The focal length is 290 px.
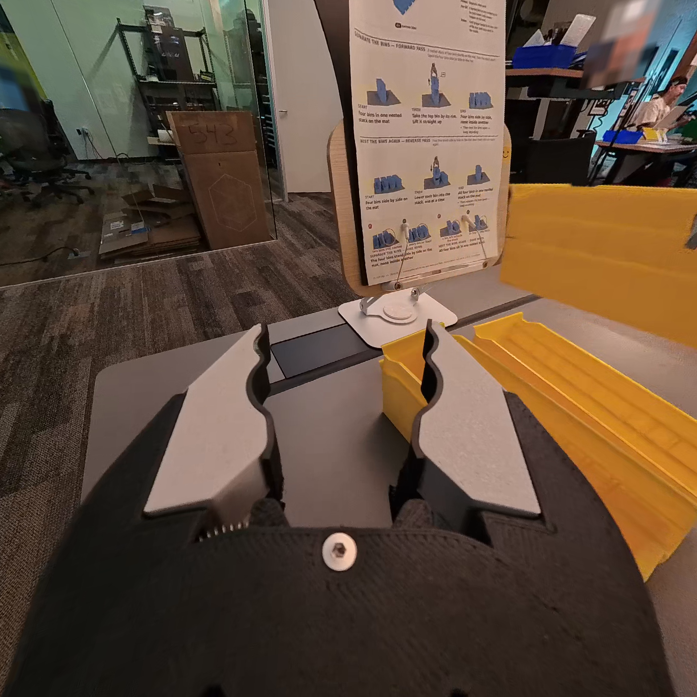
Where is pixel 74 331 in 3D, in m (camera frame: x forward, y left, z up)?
(1.688, 1.579, 0.095)

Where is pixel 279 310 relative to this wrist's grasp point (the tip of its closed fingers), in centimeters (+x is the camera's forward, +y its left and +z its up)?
(174.7, 44.6, 23.4)

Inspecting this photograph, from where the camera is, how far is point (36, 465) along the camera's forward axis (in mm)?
1092

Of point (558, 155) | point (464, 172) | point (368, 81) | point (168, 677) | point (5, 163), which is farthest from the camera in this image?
point (5, 163)

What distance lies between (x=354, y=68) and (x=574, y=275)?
1.117 feet

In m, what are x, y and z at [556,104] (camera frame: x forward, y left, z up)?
(3.069, -2.185, 2.559)

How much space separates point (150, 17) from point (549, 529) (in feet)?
21.000

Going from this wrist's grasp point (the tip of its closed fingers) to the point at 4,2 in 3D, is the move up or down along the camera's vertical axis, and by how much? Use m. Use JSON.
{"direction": "up", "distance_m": 4.112}

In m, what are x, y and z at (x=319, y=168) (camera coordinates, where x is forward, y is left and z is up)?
(3.956, 0.390, 2.428)

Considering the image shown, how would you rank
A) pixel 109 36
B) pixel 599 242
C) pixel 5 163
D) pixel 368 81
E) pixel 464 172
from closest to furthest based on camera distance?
pixel 599 242, pixel 368 81, pixel 464 172, pixel 5 163, pixel 109 36

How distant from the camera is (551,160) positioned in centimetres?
99.2

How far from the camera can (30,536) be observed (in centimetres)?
92.2

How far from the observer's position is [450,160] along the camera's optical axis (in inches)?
17.59

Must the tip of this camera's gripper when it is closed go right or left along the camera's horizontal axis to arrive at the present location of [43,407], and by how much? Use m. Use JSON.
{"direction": "left", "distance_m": 1.344}

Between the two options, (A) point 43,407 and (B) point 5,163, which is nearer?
(A) point 43,407

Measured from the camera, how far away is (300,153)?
376.7 cm

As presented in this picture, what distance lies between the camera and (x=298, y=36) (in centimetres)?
305.9

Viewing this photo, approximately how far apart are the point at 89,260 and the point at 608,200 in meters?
3.209

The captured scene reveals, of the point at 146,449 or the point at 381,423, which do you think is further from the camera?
the point at 381,423

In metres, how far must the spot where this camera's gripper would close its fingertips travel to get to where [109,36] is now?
6.355

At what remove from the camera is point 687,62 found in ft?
12.901

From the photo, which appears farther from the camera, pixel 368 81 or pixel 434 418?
pixel 368 81

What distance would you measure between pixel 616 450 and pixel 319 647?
339 millimetres

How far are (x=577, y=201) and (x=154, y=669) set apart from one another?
0.353 meters

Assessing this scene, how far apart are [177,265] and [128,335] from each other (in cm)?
89.8

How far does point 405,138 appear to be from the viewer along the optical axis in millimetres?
403

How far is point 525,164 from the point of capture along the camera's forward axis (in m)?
0.955
